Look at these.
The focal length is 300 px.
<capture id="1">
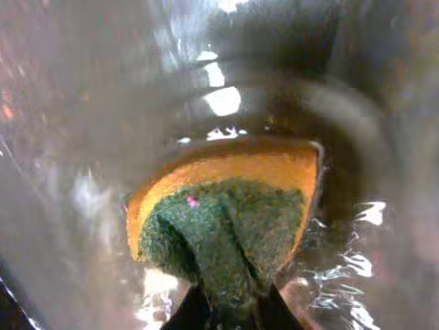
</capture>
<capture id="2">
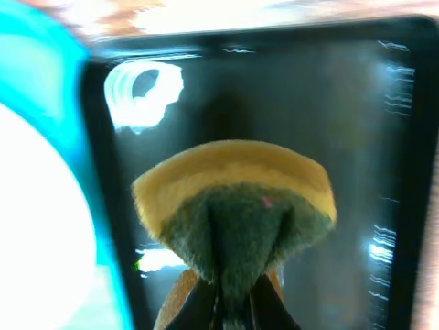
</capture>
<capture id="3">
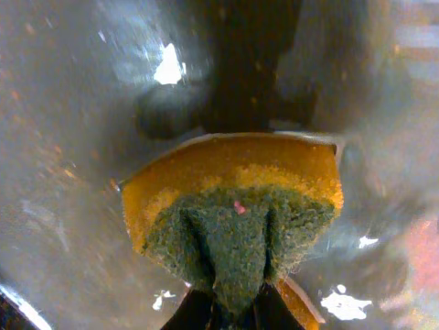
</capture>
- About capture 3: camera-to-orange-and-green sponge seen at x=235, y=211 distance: 6.8 cm
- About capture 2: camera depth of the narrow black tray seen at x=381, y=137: 18.3 cm
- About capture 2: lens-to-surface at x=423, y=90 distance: 17.5 cm
